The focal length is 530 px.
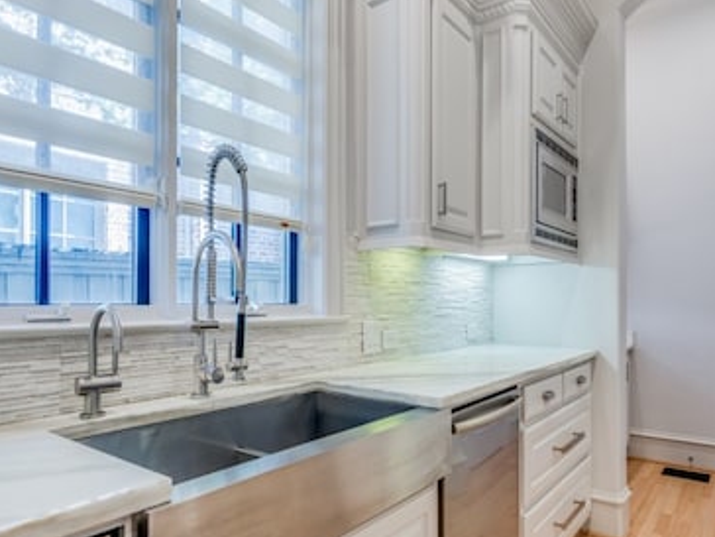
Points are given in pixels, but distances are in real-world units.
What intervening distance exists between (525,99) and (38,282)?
1.94 metres

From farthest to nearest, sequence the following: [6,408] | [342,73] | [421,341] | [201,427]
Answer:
[421,341] > [342,73] > [201,427] > [6,408]

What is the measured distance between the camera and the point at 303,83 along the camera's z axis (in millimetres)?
2024

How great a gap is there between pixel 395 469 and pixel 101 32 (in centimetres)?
136

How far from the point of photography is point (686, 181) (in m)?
3.69

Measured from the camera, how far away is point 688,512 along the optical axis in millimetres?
2762

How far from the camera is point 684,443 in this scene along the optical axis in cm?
354

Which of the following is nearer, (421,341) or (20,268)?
(20,268)

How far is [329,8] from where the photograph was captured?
204cm

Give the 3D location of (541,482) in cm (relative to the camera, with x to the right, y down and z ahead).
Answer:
(72, 83, 195)

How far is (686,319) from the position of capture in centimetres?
363

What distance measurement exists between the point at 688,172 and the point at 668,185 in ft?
0.50

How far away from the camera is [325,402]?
1.65m

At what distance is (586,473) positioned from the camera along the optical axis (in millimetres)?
2453

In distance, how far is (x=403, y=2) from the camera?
199 cm

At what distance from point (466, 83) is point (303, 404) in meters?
1.50

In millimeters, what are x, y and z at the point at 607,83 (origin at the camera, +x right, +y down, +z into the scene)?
(1302, -945, 2697)

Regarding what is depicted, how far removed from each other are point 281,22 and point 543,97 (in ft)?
3.88

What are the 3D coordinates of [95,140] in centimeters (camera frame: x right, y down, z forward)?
(-67, -33, 143)

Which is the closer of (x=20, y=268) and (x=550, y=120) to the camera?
(x=20, y=268)

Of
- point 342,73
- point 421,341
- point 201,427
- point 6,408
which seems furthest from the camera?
point 421,341

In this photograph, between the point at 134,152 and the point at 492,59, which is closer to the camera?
the point at 134,152

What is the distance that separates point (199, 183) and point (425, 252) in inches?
44.2
